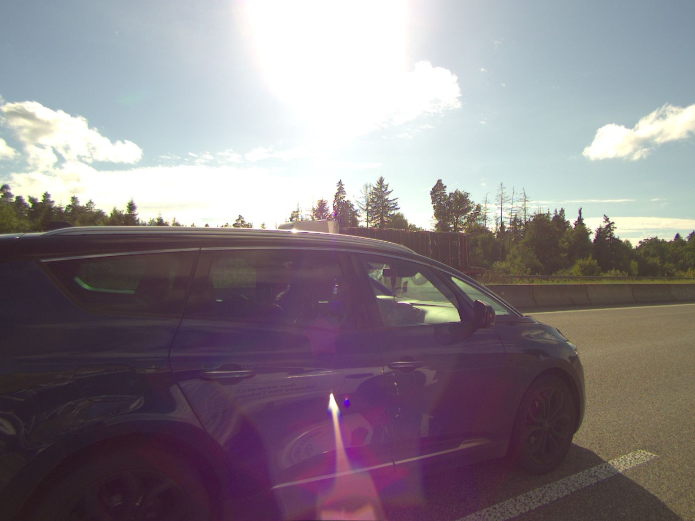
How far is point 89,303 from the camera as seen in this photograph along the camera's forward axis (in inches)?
101

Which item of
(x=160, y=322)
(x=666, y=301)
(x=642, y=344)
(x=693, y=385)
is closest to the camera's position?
(x=160, y=322)

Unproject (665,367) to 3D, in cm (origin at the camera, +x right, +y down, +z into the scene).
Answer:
(468, 152, 646)

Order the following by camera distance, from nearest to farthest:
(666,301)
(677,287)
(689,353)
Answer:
1. (689,353)
2. (666,301)
3. (677,287)

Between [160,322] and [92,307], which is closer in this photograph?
[160,322]

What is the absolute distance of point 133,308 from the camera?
1.81 meters

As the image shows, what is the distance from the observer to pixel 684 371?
6231 mm

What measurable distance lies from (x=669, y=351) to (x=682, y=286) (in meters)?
18.9

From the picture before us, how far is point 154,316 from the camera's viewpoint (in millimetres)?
1771

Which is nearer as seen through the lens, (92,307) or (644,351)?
(92,307)

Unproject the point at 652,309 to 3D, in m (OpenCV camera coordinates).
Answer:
(10.46, 1.62, 15.06)

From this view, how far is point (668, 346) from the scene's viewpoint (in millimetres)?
8127

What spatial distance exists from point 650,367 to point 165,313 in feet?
23.5

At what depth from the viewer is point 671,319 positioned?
1231cm

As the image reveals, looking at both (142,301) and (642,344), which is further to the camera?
(642,344)

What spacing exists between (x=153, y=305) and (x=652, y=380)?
6288 mm

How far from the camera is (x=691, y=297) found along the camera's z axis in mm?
21245

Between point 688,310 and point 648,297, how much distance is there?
608cm

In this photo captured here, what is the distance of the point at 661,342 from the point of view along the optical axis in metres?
8.60

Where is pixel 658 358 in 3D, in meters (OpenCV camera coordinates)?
(4.96, 1.52, 7.02)

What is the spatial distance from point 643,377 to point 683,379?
55cm

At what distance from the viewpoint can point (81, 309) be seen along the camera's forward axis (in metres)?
2.48

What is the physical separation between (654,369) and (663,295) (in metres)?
18.8
